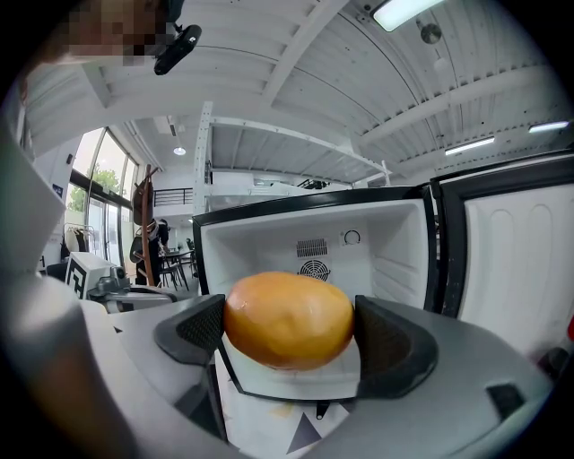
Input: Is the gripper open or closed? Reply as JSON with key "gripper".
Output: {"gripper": "closed"}
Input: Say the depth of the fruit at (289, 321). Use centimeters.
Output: 6.2
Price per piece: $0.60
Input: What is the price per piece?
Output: $0.60
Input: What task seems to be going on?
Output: The gripper is holding a yellow-orange fruit in front of an open fridge-like compartment, perhaps to put it in or take it out.
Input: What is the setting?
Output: It is a bright indoor space with a high white ceiling, strip lights and tall windows.
